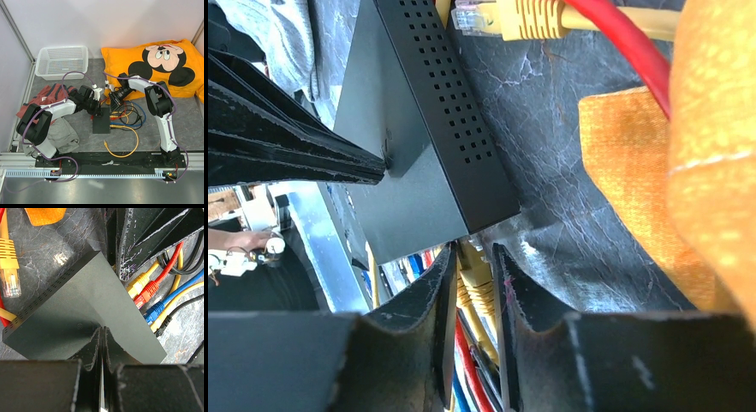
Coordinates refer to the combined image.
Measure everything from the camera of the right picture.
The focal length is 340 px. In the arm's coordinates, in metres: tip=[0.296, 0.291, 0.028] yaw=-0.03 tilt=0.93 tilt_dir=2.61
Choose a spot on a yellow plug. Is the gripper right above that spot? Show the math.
Yellow plug: pixel (480, 296)
Spot straight below the gripper: (475, 253)
Offset right in the image: about 0.008 m
Offset up in the image: about -0.017 m
Image right, in the arm's axes = (cos(yaw), sin(yaw)) = (cos(-0.03), sin(-0.03)) = (1.000, -0.030)
Image up, in the arm's axes = (-sin(yaw), cos(yaw)) = (0.030, 1.000)
Move = offset right * image right + offset up * image up = 0.008 * (1.000, -0.030) + (-0.017) * (0.030, 1.000) = (0.007, -0.017) m
Target = tip + move = (0.296, 0.291) + (0.007, -0.017) = (0.303, 0.274) m
Distance to move = sqrt(0.007^2 + (-0.017)^2) = 0.018 m
Lined up (within 0.02 m)? 0.018 < 0.02, so yes
